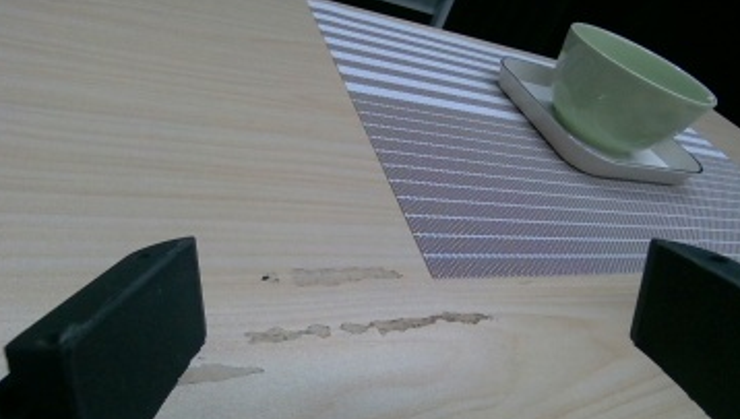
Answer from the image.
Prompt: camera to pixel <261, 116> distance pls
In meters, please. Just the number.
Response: 0.241

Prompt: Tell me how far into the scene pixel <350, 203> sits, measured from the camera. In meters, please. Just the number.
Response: 0.212

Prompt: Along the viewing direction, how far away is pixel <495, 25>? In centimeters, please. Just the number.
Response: 144.7

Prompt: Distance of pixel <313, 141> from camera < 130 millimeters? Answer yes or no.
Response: no

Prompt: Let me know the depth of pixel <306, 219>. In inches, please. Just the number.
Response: 7.7

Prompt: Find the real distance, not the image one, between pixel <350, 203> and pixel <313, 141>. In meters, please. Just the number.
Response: 0.048

